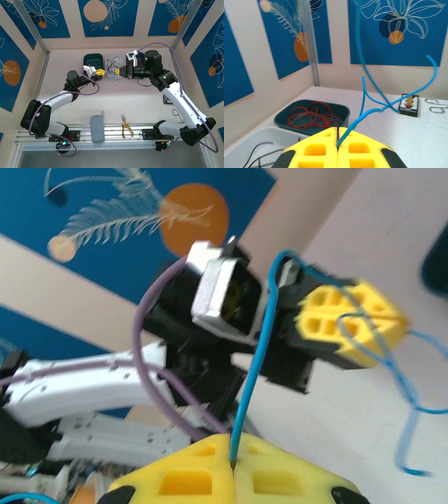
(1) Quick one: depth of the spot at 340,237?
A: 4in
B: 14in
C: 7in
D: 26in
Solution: D
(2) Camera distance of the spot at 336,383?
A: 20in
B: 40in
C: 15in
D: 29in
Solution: A
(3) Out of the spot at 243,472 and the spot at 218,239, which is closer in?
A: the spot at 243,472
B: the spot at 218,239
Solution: A
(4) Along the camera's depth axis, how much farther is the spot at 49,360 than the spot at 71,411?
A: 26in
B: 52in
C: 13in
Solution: C
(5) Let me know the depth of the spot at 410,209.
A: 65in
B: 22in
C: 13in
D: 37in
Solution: B
